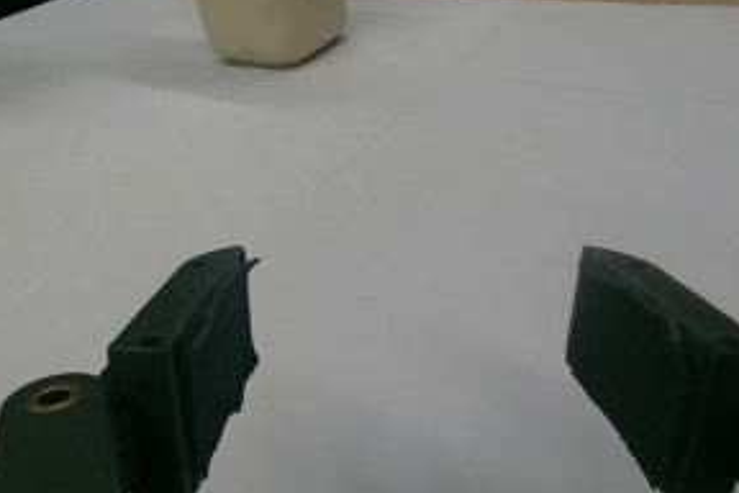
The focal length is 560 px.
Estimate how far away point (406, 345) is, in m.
0.174
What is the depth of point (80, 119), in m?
0.340
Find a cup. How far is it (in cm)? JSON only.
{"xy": [268, 11], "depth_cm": 33.6}
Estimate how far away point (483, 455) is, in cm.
14.3
